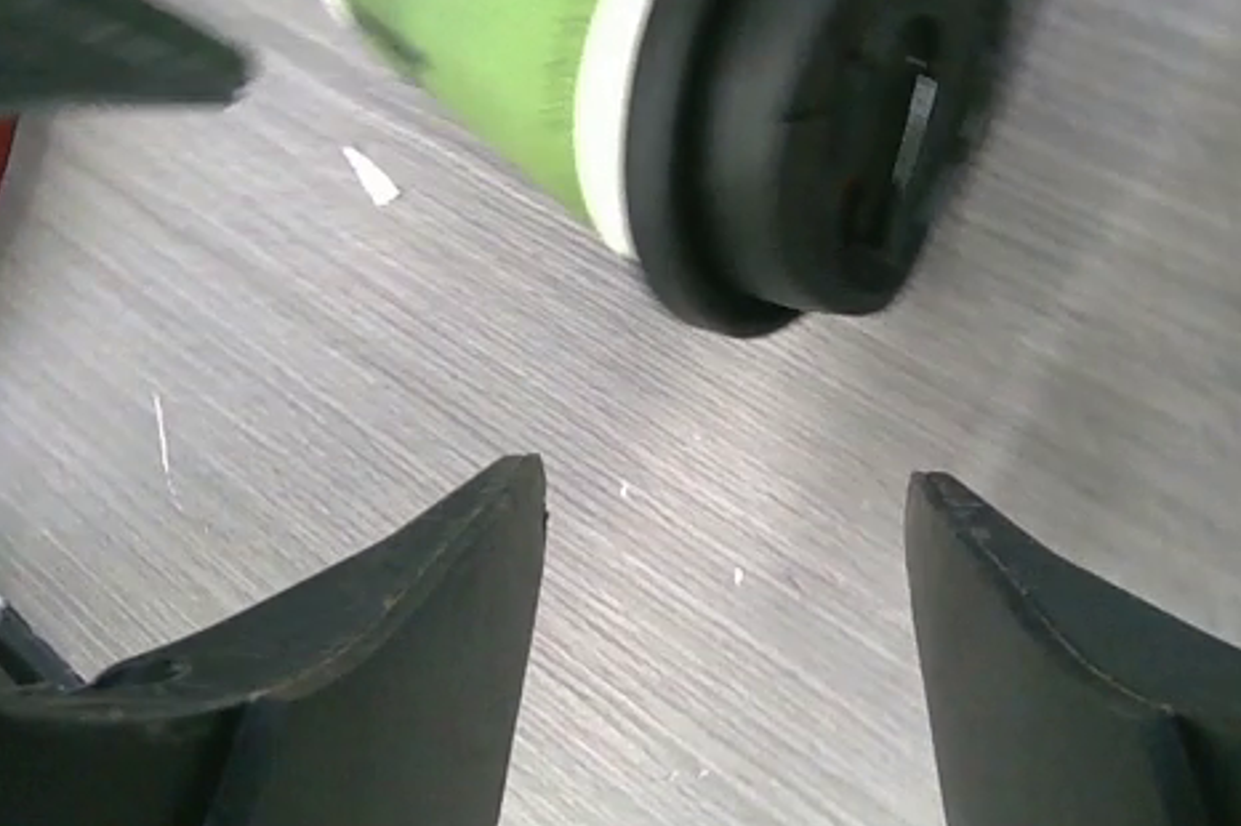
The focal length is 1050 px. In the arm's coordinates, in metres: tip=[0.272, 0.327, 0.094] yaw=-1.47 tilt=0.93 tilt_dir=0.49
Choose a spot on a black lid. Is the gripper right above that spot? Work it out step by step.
Black lid: pixel (821, 54)
Spot straight below the gripper: (892, 448)
Gap right in the picture ≈ 0.015 m (measured in the arm's xy plane; from this camera angle, the point appears left of the landing spot)
Gap up in the picture ≈ 0.061 m
Picture right, in the arm's axes = (cos(yaw), sin(yaw)) = (cos(-1.47), sin(-1.47)) = (0.101, -0.995)
Picture up, in the arm's axes = (-sin(yaw), cos(yaw)) = (0.995, 0.101)
Move = gap right × picture right + gap up × picture up = 0.015 × (0.101, -0.995) + 0.061 × (0.995, 0.101) = (0.062, -0.009) m
Goal = tip + move = (0.272, 0.327) + (0.062, -0.009) = (0.334, 0.318) m
Length of the move = √(0.062² + (-0.009)²) = 0.063 m
Lined up (within 0.02 m)? 0.063 ≥ 0.02, so no
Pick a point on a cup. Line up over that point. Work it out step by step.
Cup: pixel (709, 3)
Spot straight below the gripper: (892, 448)
Gap right in the picture ≈ 0.002 m
Gap up in the picture ≈ 0.067 m
Picture right, in the arm's axes = (cos(yaw), sin(yaw)) = (cos(-1.47), sin(-1.47)) = (0.101, -0.995)
Picture up, in the arm's axes = (-sin(yaw), cos(yaw)) = (0.995, 0.101)
Move = gap right × picture right + gap up × picture up = 0.002 × (0.101, -0.995) + 0.067 × (0.995, 0.101) = (0.067, 0.005) m
Goal = tip + move = (0.272, 0.327) + (0.067, 0.005) = (0.339, 0.332) m
Length of the move = √(0.067² + 0.005²) = 0.067 m
Lined up already (within 0.02 m)? 0.067 ≥ 0.02, so no
